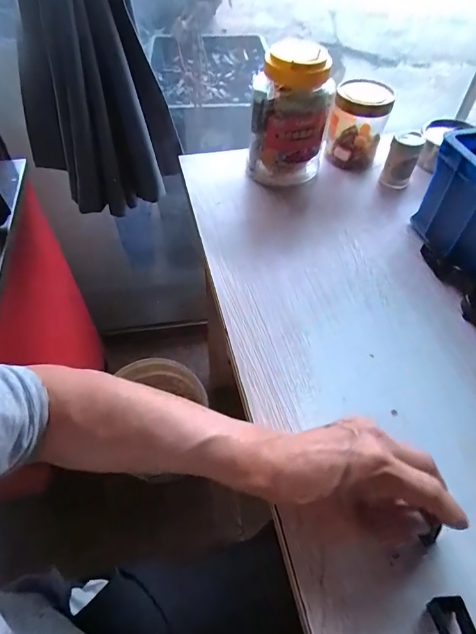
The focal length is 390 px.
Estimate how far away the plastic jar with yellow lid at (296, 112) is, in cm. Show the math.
Endpoints: (295, 38), (285, 187)
Real span: about 21.9 cm
Span in the image = sqrt((295 - 285)^2 + (187 - 38)^2) = 149 px
Distance = focal length * real span / span in the image = 390 * 21.9 / 149 = 57.3 cm
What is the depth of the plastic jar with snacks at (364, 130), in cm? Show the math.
Endpoints: (369, 79), (346, 170)
Real span: about 15.0 cm
Span in the image = sqrt((369 - 346)^2 + (170 - 79)^2) = 94 px
Distance = focal length * real span / span in the image = 390 * 15.0 / 94 = 62.2 cm
